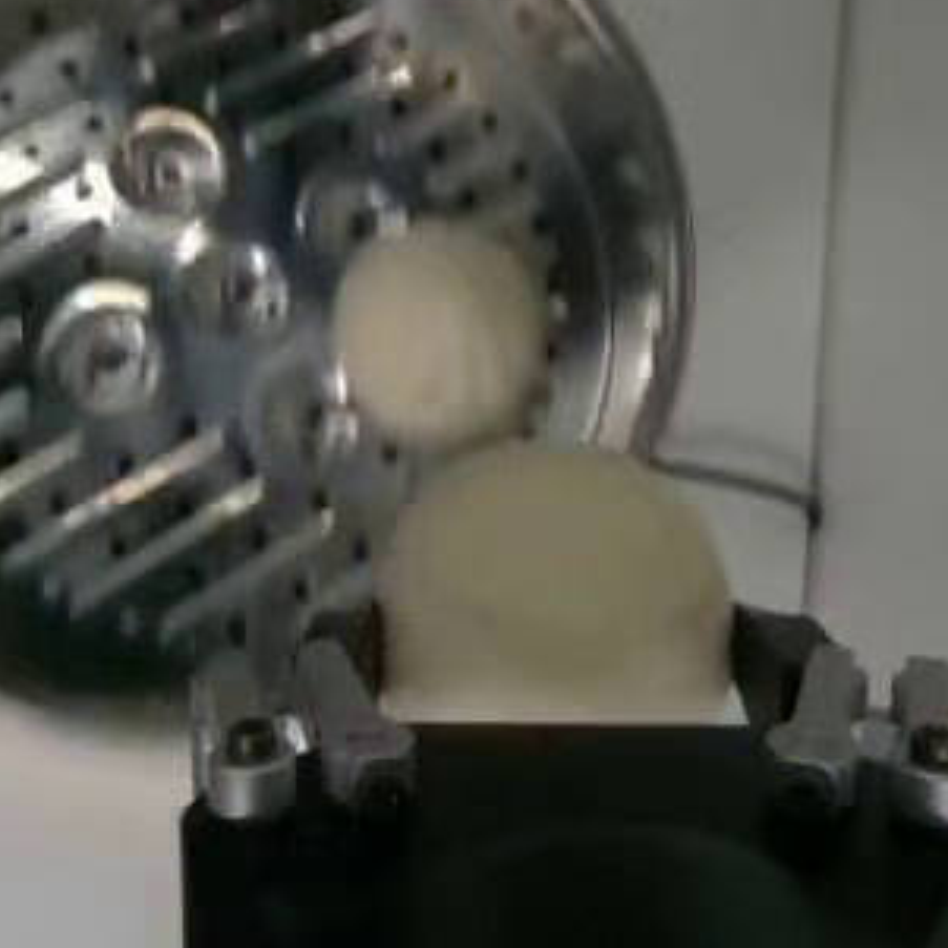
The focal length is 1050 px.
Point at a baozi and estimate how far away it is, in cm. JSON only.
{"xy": [442, 335], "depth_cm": 35.1}
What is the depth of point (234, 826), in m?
0.143
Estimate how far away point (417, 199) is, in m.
0.401
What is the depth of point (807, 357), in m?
0.594
